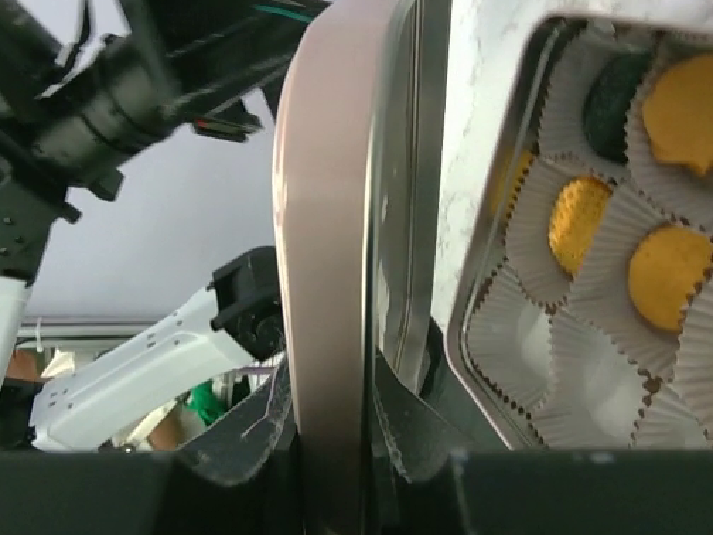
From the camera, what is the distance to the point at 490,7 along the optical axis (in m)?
0.372

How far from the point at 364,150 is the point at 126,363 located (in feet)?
1.434

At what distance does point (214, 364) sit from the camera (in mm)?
446

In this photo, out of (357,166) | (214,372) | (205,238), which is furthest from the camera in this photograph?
(205,238)

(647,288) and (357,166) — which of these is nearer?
(357,166)

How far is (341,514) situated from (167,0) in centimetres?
24.2

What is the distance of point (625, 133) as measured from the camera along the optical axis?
0.740ft

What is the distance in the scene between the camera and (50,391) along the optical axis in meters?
0.472

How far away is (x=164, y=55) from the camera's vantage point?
0.821ft

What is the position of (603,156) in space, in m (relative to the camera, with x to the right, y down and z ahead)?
(0.106, -0.047, 0.239)

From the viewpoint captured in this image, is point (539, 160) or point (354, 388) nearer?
point (354, 388)

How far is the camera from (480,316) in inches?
12.35

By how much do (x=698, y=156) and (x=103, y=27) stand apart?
1.988 feet

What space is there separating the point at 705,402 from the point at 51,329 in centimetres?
74.9

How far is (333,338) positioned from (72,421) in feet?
1.478

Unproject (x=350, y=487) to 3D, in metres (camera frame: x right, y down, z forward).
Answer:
(-0.001, 0.036, 0.089)

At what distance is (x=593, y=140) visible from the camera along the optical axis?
246mm

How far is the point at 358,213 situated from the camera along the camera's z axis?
2.79 inches

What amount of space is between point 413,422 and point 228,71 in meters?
0.211

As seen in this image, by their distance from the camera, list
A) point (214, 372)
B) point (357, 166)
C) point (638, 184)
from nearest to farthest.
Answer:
point (357, 166), point (638, 184), point (214, 372)

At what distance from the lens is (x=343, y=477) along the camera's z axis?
8.9cm

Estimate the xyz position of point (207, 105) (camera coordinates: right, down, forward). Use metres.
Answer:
(-0.070, -0.076, 0.257)
